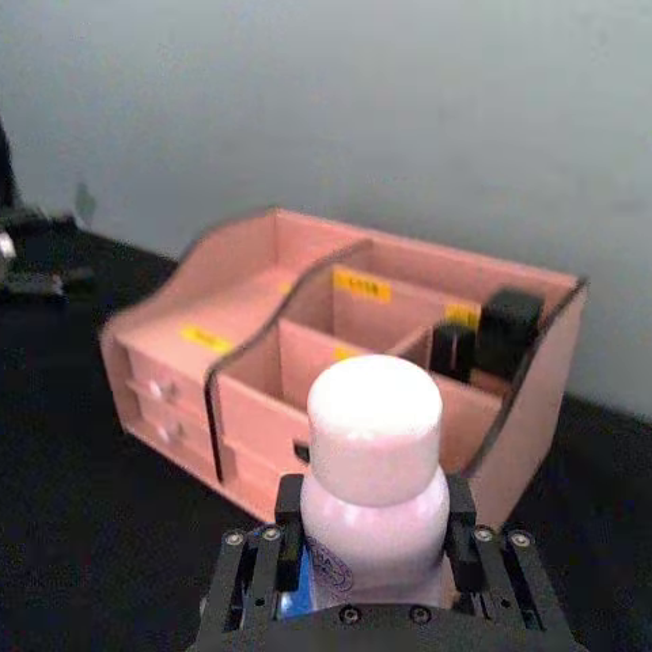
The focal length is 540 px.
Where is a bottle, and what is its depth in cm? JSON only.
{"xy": [374, 496], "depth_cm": 12.9}
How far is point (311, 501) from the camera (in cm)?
14.0
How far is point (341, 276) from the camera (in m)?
0.391
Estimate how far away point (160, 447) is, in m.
0.394
